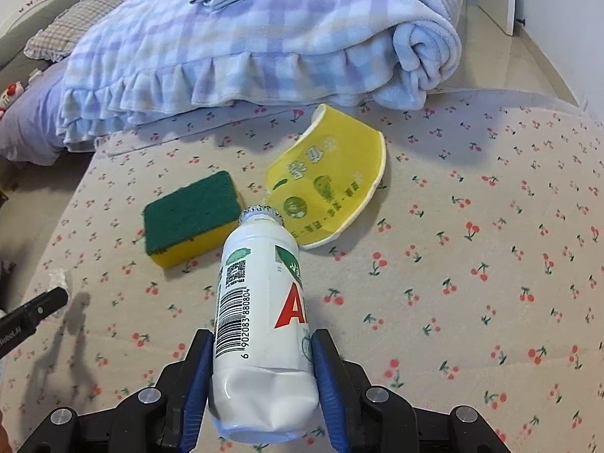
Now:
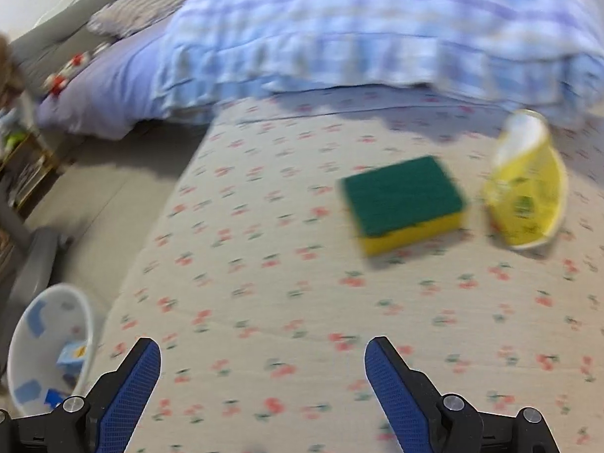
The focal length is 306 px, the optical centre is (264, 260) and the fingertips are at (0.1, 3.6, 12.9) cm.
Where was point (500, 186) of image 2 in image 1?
[266, 191]
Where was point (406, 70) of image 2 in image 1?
[218, 90]
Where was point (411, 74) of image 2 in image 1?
[221, 93]
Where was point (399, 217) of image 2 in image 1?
[177, 234]
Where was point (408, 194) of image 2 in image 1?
[189, 212]
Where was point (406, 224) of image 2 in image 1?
[181, 240]
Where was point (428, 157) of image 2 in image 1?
[220, 174]
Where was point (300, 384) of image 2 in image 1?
[112, 373]
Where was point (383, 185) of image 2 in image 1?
[171, 207]
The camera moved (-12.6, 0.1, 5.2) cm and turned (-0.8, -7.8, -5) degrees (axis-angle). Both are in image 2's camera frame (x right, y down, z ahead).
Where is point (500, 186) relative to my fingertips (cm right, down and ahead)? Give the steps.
Same point in image 1: (266, 191)
Lens distortion: too large to triangulate
Depth by eye ≈ 15.8 cm
Right of the camera ≈ 16.1 cm
Down from the camera ≈ -5.1 cm
From the fingertips = (right, down, depth) − fingertips = (16.1, -5.1, 15.8) − (0.1, 3.6, 12.9) = (16.0, -8.7, 2.9) cm
Is that point where the fingertips would close? no
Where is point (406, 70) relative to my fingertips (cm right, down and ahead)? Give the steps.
Same point in image 1: (218, 90)
Lens distortion: too large to triangulate
Depth by eye ≈ 22.3 cm
Right of the camera ≈ 13.3 cm
Down from the camera ≈ -17.9 cm
From the fingertips = (right, down, depth) − fingertips = (13.3, -17.9, 22.3) − (0.1, 3.6, 12.9) = (13.2, -21.5, 9.4) cm
Is that point where the fingertips would close? no
